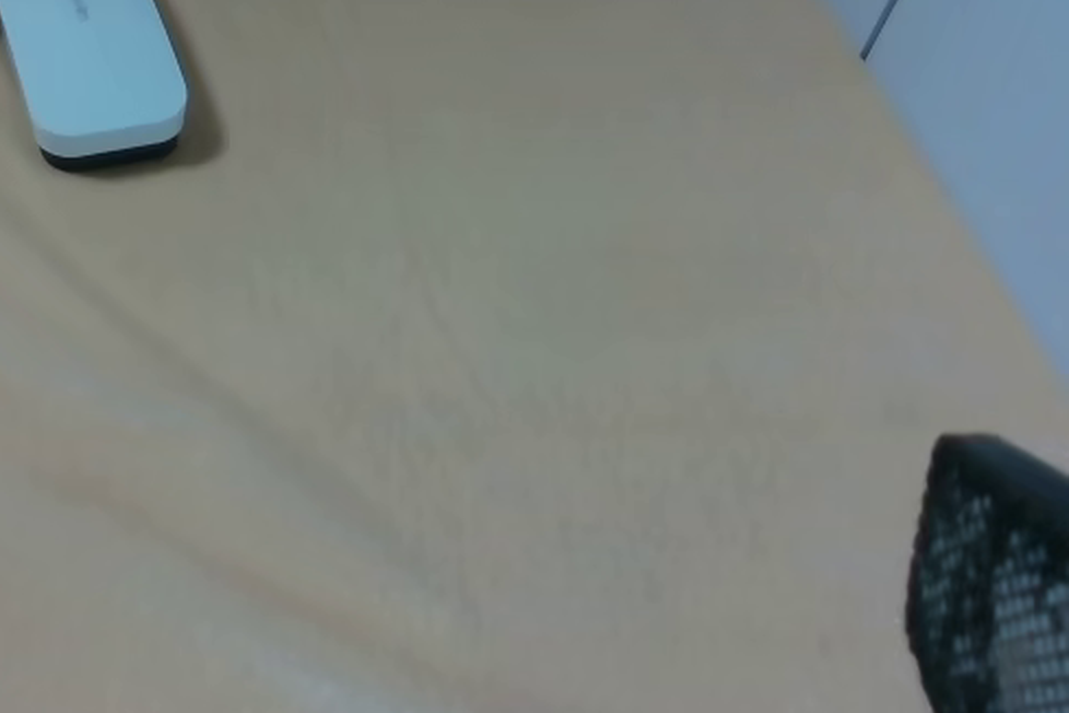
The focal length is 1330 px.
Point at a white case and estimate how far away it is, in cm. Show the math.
Pixel: (79, 18)
Edges: (13, 64), (159, 18)
Apparent size = √((159 - 13)² + (64 - 18)²) = 153 px
Physical size ≈ 6.1 cm
Depth = focal length · physical size / apparent size = 1330 · 6.1 / 153 = 53.0 cm
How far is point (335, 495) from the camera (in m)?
0.434
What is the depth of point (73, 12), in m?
0.538
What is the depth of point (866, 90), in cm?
60.8
